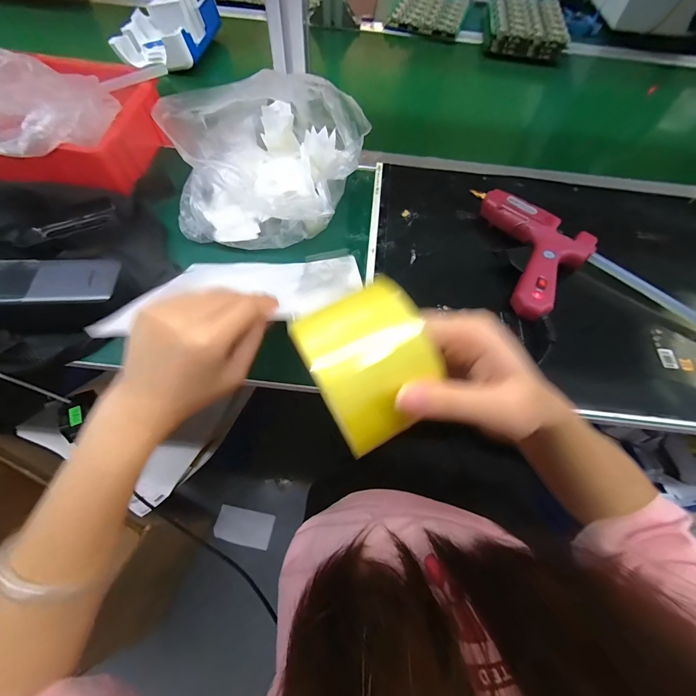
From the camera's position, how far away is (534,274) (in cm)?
38.0

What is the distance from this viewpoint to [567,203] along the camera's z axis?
476 millimetres

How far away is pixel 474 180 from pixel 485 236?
11.1 centimetres

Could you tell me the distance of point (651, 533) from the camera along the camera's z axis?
0.797 feet

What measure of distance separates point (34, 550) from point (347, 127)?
0.44 m

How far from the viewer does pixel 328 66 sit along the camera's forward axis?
2.463 ft

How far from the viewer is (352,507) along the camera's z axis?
440mm

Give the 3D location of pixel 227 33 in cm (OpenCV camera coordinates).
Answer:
(-23.9, -62.6, 64.5)

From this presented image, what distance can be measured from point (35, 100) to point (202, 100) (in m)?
0.18

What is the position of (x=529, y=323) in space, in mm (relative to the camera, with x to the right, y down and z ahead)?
(210, -28, 375)

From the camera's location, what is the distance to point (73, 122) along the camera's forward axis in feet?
1.21

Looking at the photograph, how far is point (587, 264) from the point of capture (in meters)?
0.42

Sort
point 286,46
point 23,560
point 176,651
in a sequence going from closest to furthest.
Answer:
1. point 23,560
2. point 286,46
3. point 176,651

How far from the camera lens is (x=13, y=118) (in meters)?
0.33

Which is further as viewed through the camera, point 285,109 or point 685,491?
point 685,491

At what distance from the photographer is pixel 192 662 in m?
0.79

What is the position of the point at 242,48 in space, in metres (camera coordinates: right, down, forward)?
(-0.220, -0.625, 0.677)

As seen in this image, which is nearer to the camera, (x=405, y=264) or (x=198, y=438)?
(x=405, y=264)

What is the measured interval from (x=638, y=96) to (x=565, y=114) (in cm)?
16.8

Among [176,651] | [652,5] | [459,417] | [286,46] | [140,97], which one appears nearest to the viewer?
[459,417]

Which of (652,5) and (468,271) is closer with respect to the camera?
(468,271)

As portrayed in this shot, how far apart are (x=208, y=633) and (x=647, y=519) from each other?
1.02m

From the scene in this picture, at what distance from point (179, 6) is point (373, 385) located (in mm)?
796
